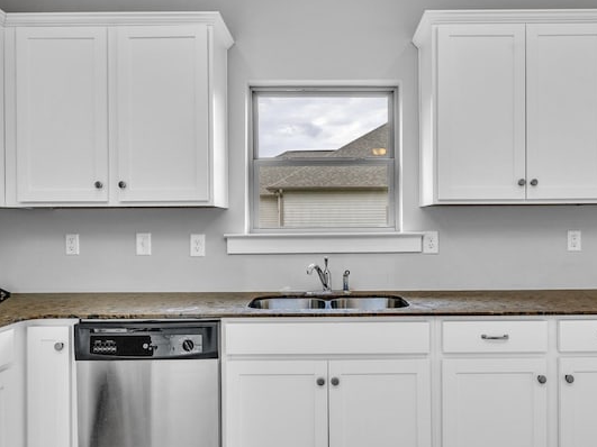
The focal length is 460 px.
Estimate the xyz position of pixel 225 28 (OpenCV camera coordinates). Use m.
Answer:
(-0.40, -1.06, 2.52)

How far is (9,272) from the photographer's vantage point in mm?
2819

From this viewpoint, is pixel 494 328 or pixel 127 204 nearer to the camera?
pixel 494 328

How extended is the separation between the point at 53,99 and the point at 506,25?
2374 millimetres

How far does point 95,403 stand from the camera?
2.09 meters

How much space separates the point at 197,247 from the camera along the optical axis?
2750 millimetres

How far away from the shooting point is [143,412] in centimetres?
206

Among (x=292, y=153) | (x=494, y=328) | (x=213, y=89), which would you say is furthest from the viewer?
(x=292, y=153)

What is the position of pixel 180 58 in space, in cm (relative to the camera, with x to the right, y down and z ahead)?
(-61, -85, 239)

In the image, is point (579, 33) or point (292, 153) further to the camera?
point (292, 153)

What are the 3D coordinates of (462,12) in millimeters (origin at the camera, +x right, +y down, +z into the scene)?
(844, -1083, 2308)

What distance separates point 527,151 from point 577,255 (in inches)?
31.9

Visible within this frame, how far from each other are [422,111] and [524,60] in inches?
22.7

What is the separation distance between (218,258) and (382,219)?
40.4 inches

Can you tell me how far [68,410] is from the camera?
2120 mm

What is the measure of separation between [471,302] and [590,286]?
0.93 meters

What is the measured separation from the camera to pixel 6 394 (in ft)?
6.69

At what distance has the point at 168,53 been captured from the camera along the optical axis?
7.85 feet

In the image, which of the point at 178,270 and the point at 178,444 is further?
the point at 178,270

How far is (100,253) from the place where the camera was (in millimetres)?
2781

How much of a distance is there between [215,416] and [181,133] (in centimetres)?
139

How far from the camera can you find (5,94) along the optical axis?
97.0 inches

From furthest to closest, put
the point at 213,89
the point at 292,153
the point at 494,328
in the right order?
1. the point at 292,153
2. the point at 213,89
3. the point at 494,328
